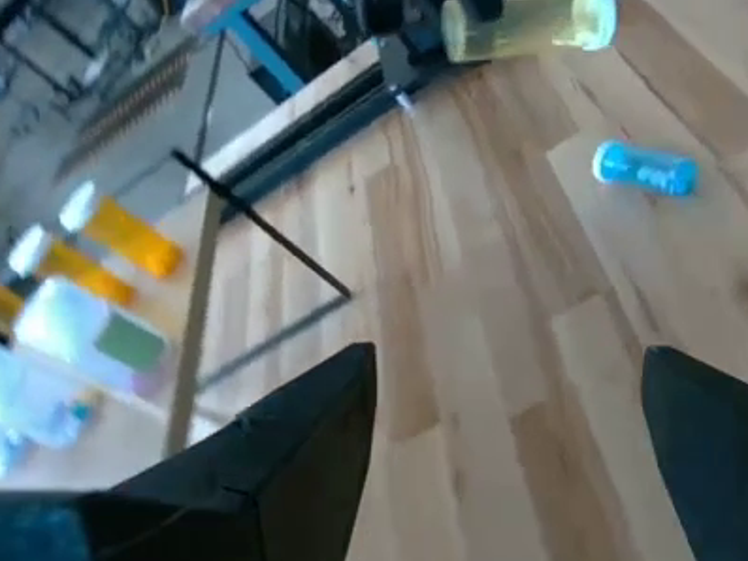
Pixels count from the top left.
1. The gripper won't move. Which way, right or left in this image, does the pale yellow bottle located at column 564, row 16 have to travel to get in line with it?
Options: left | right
left
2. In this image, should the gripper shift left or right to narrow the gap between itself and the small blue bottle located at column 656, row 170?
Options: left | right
right
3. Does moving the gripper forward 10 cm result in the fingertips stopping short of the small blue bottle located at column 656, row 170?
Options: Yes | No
Yes
